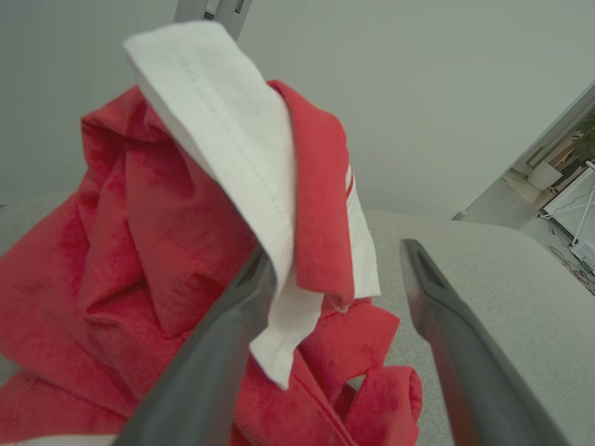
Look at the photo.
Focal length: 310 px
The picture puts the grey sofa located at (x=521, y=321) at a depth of 0.375 m.
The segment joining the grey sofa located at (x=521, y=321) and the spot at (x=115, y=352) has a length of 0.457 m.
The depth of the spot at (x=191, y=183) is 0.123 m.
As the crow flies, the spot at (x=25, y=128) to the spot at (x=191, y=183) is 0.467 m.
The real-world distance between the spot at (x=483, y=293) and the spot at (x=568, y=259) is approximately 2.748 m.
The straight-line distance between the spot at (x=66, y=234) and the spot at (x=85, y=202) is 0.016 m.
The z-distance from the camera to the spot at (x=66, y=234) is 0.135 m.
